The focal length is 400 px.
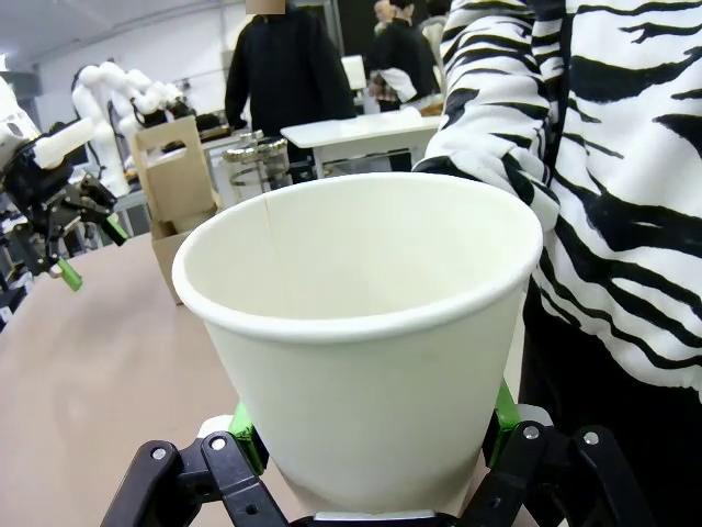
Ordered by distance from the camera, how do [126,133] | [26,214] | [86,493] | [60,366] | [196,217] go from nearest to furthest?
[86,493]
[26,214]
[60,366]
[196,217]
[126,133]

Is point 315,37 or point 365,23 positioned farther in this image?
point 365,23

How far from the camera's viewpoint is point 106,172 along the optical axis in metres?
1.787

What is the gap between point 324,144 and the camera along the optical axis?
57.41 inches

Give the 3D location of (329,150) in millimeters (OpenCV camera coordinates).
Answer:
(-86, -479, 1531)

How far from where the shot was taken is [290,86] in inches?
73.66

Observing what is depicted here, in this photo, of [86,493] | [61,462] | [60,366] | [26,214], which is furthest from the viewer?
[60,366]

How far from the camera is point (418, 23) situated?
8.823 feet

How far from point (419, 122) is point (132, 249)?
126.9 cm

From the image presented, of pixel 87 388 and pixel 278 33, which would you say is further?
pixel 278 33

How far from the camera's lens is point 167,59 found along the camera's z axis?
4979 millimetres

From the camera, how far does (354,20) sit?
18.109 feet

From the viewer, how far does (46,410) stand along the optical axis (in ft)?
1.080

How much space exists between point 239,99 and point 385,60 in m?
1.147

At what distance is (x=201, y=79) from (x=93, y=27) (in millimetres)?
1936

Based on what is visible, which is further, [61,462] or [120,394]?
[120,394]

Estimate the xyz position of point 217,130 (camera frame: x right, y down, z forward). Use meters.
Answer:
(-0.727, -0.773, 2.000)

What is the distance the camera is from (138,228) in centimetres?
240.8

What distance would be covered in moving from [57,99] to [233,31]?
289.7 centimetres

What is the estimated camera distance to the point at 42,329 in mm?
484

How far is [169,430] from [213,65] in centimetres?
626.8

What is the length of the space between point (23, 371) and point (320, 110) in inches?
73.73

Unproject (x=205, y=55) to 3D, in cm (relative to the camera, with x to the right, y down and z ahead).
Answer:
(-221.4, -329.3, 516.8)
